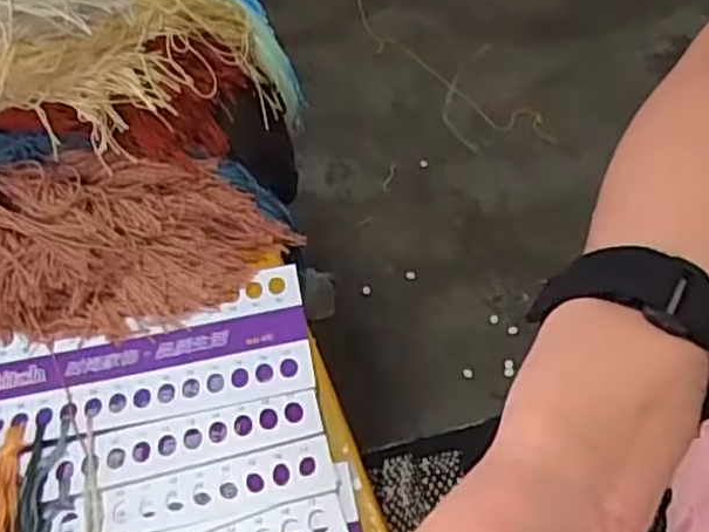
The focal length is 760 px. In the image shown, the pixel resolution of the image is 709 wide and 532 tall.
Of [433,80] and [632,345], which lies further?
[433,80]

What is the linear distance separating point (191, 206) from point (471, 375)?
677mm

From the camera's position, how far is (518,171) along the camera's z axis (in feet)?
3.888

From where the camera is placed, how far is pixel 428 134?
4.060 ft

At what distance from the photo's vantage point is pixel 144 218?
0.423 meters

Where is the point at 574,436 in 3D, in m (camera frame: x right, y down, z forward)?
(0.061, 0.047, 0.215)

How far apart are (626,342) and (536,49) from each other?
1.151 meters

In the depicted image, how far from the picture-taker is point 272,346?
41.3cm

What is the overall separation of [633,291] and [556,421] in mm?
65

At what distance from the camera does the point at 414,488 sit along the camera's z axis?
0.428m

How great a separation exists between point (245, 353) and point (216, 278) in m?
0.051

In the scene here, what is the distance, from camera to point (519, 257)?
1.125 metres

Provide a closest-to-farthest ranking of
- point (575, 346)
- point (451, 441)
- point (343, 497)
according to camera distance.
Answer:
point (575, 346) → point (343, 497) → point (451, 441)

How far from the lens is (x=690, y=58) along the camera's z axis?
1.016ft

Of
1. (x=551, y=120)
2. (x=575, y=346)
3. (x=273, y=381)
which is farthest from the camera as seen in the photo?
(x=551, y=120)

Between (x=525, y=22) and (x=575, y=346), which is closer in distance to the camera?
(x=575, y=346)

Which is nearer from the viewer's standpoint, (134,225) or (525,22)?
(134,225)

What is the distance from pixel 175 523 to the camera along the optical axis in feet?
1.183

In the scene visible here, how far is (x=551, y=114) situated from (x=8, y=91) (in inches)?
39.59

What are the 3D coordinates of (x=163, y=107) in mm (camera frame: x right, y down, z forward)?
(-106, -88, 417)

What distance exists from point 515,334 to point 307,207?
348 mm

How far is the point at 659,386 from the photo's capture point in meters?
0.234

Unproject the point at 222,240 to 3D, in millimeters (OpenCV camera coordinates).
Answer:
(-77, -15, 441)
